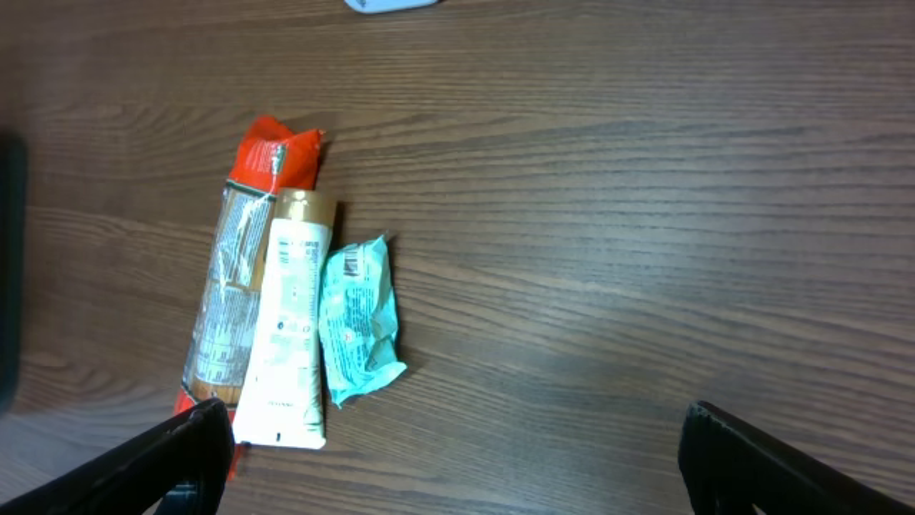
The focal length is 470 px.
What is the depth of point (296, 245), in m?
0.361
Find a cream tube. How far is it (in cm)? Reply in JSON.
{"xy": [278, 415], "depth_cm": 37.6}
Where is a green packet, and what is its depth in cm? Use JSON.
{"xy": [358, 314], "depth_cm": 35.5}
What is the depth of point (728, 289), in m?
0.305
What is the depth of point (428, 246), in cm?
37.7
